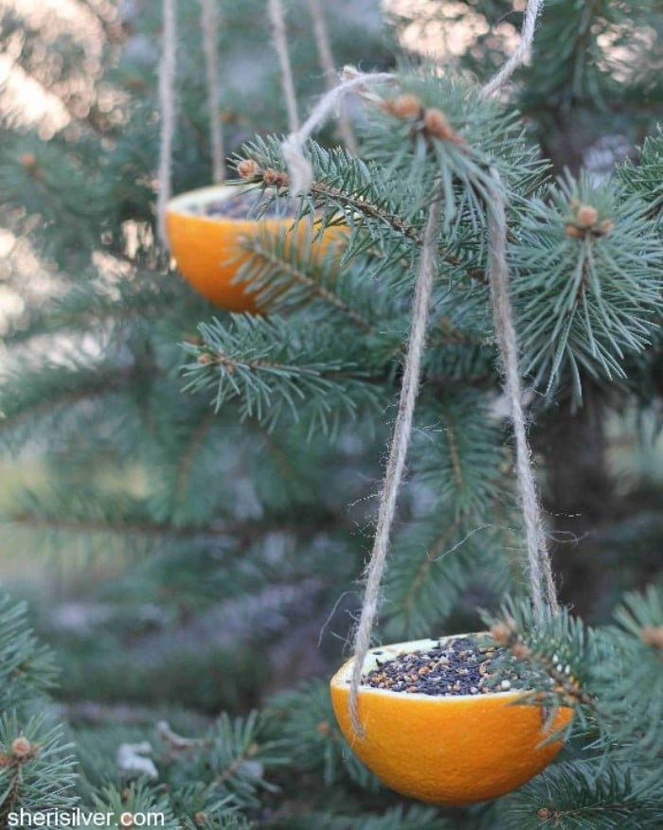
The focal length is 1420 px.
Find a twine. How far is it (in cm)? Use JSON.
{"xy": [395, 451], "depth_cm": 47.5}
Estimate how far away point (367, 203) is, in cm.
48.0
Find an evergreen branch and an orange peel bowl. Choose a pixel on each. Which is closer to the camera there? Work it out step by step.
Evergreen branch: at (277, 372), depth ~ 54.0 cm
Orange peel bowl: at (443, 735), depth ~ 45.5 cm
Depths: 45.5 < 54.0
Answer: orange peel bowl
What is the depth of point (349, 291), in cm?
59.4
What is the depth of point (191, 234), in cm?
59.6
